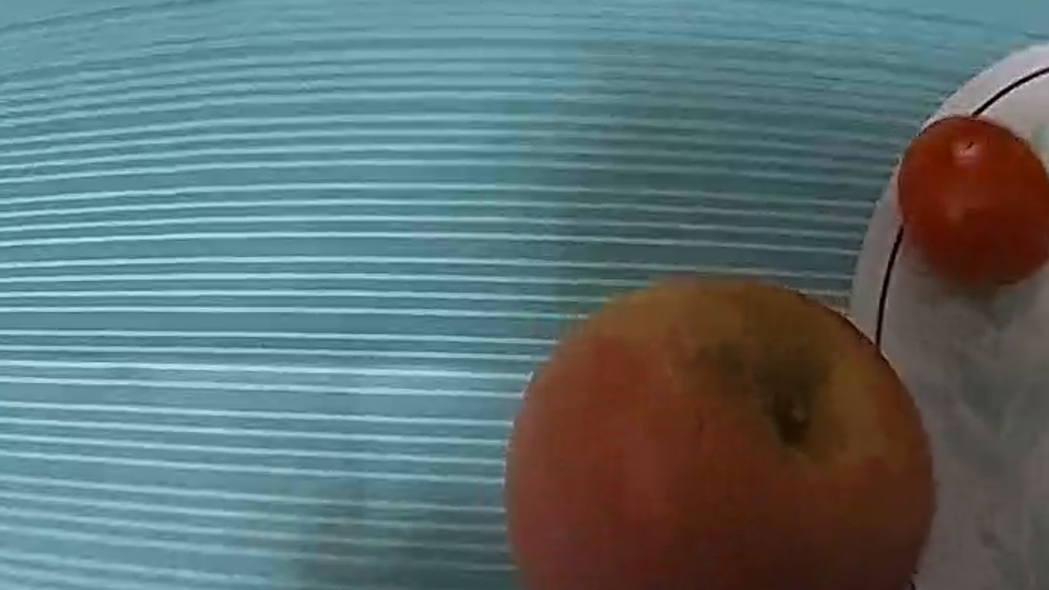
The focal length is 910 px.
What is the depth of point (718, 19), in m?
0.196
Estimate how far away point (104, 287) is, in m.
0.177
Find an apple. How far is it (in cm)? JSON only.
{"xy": [720, 481], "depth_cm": 12.1}
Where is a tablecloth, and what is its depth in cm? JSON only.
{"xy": [59, 333], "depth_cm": 17.5}
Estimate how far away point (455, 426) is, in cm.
17.6
